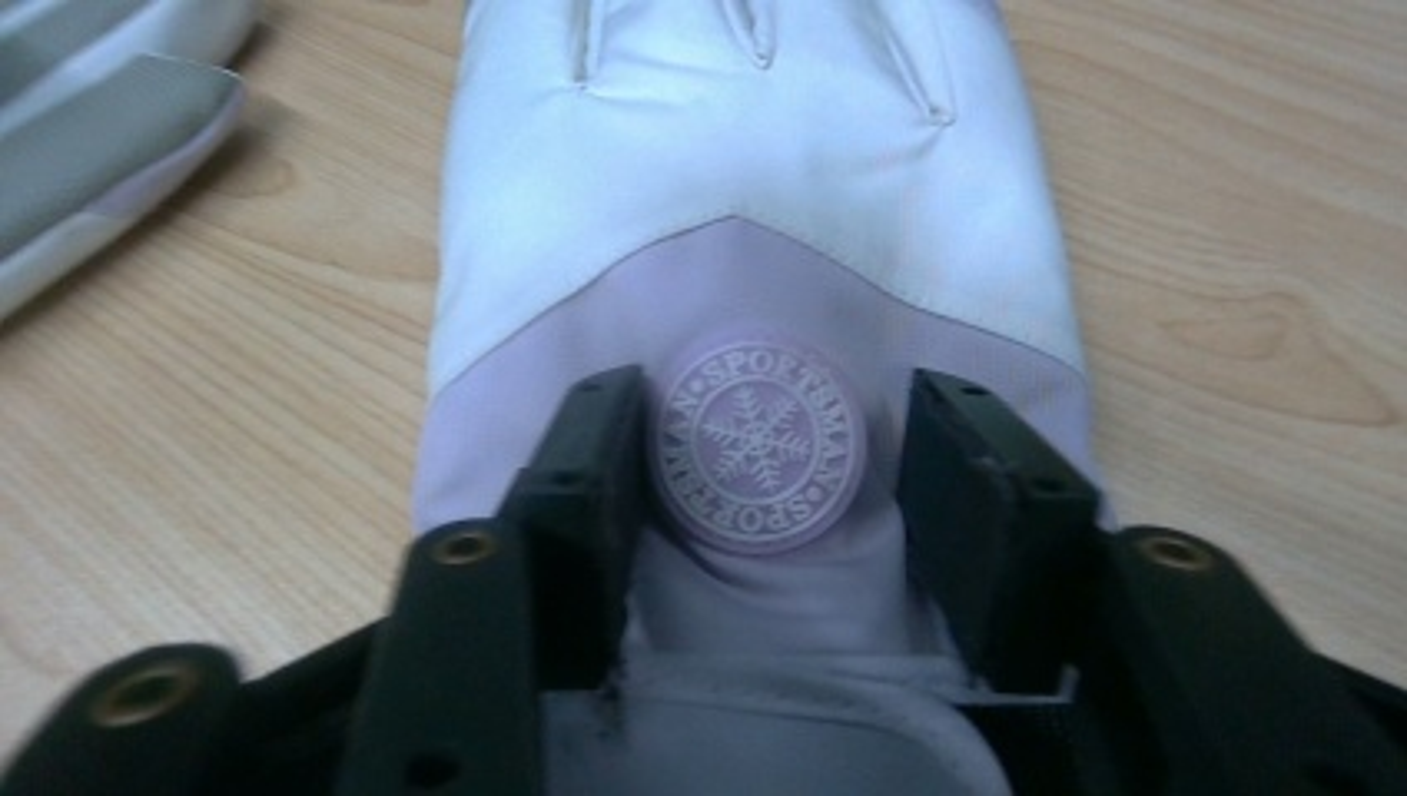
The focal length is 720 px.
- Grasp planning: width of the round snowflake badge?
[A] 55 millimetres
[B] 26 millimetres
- [B]
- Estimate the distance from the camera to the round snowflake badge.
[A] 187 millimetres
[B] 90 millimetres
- [B]
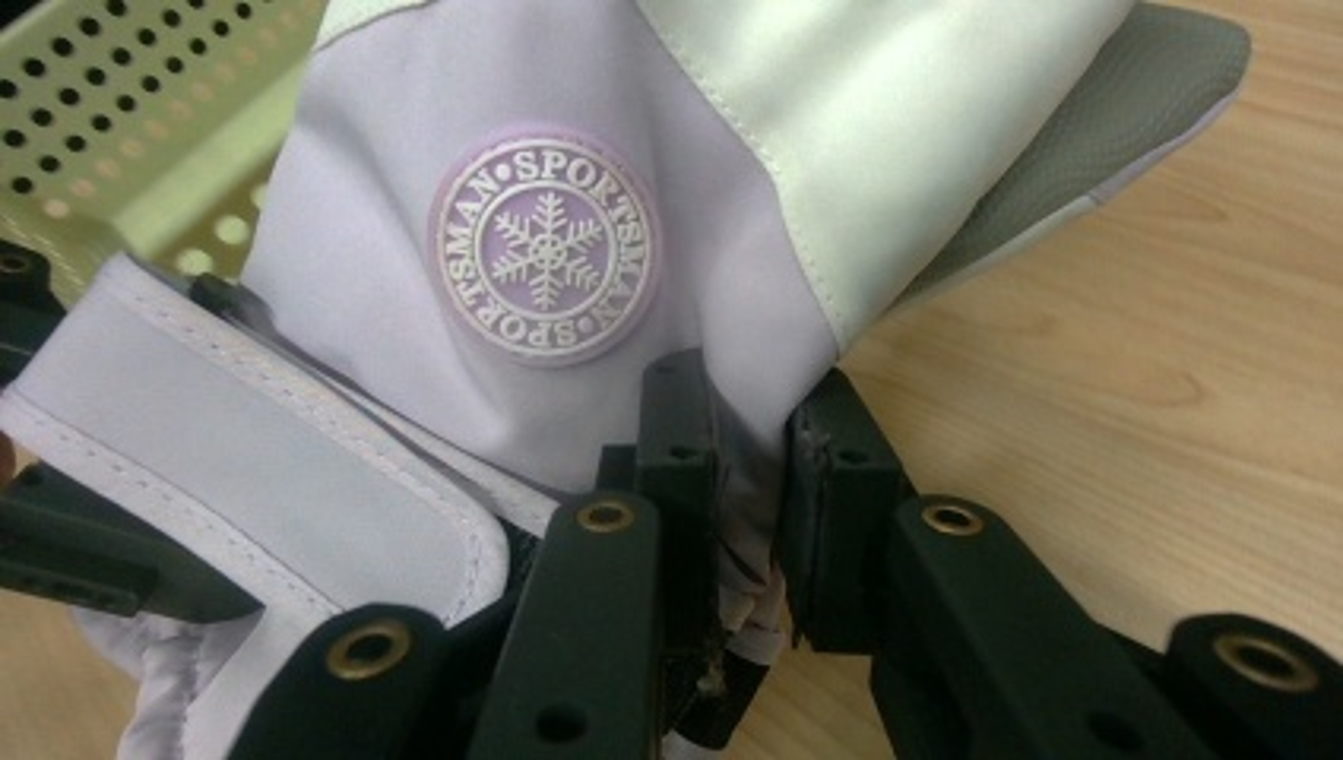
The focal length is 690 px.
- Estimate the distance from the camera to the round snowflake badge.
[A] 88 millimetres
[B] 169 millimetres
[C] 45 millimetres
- [A]
